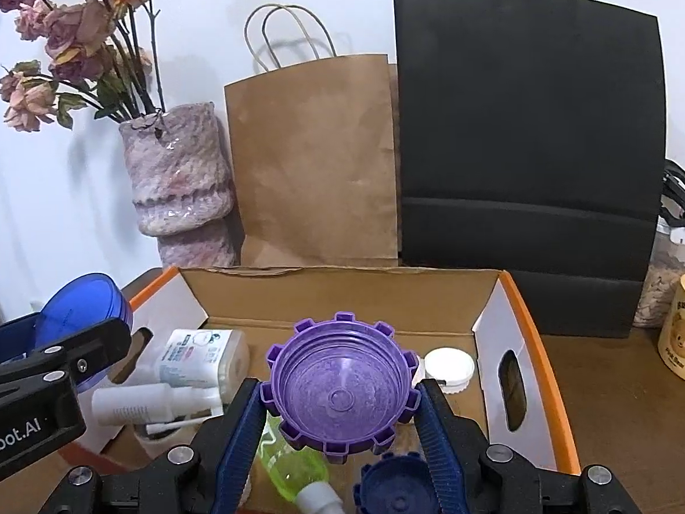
1. Were the green bottle at [291, 470] and the dark blue cap at [398, 496] swapped, would the camera then see the dark blue cap at [398, 496] to the left or right of the green bottle at [291, 470]? Return JSON.
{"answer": "left"}
2. If I poke the left side of the green bottle at [291, 470], as seen in the image, does it move closer to the dark blue cap at [398, 496]? Return JSON.
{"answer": "yes"}
3. In a depth map where nearer surfaces are rendered brighter, which of the dark blue cap at [398, 496] or the purple cap at [343, 389] would appear brighter? Return JSON.
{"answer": "the purple cap"}
4. Does the green bottle at [291, 470] miss out on being the less distant of it and the purple cap at [343, 389] from the lens? Return JSON.
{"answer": "yes"}
5. Sweeping upward from the bottom border of the picture, would the dark blue cap at [398, 496] be reached before the purple cap at [343, 389]? Return JSON.
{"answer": "yes"}
